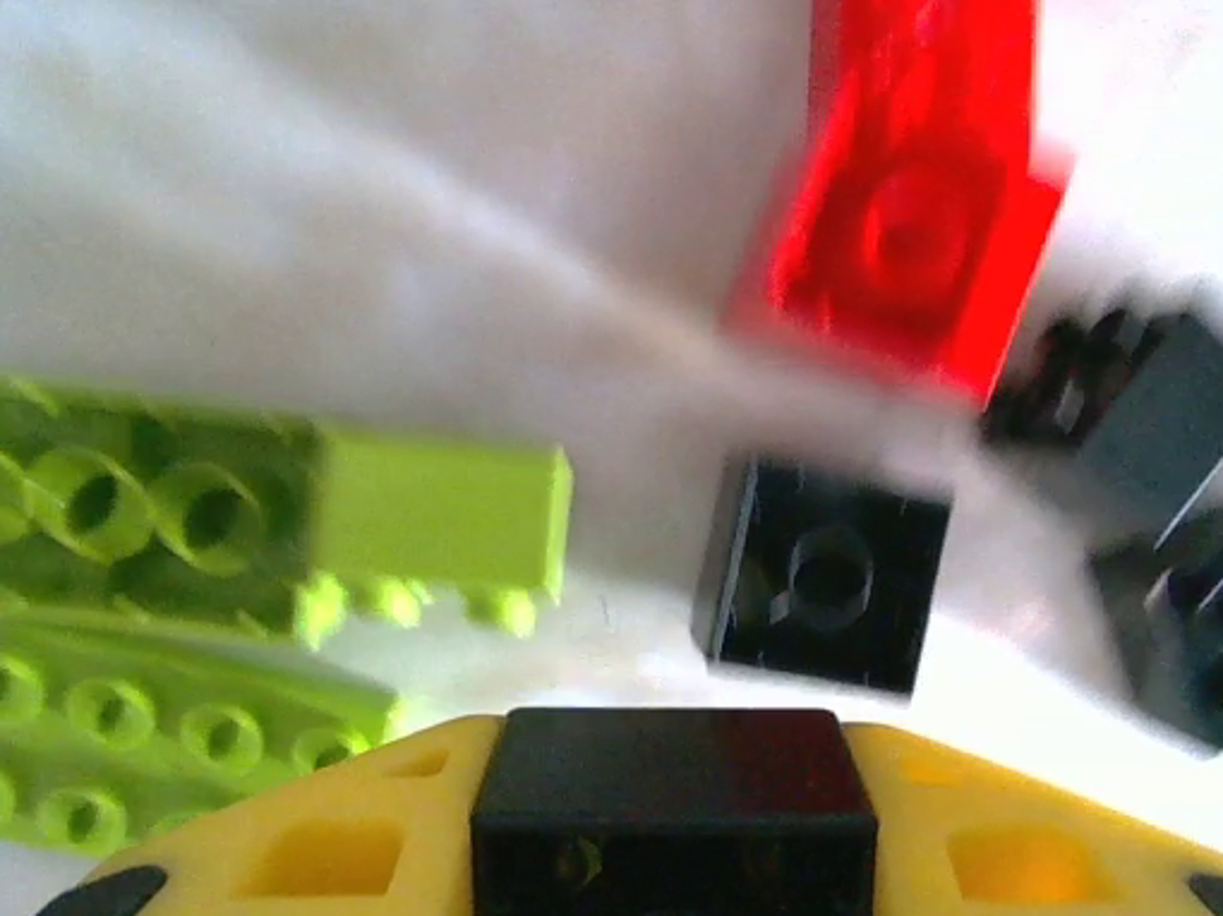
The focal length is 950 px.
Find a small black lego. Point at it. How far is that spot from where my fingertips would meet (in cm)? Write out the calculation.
Where the fingertips would meet: at (673, 774), depth ~ 9.4 cm
Small black lego: at (672, 818), depth ~ 7.1 cm
Ahead = object depth - fingertip depth = 7.1 - 9.4 = -2.3 cm
Right of the fingertips ~ 0.0 cm
Down from the fingertips ~ -0.5 cm
Distance = sqrt(ahead**2 + right**2 + down**2) = sqrt((-2.3)**2 + 0.0**2 + (-0.5)**2) = 2.4 cm
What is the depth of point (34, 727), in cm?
13.7
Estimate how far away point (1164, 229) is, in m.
0.169
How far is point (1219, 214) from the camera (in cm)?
17.0
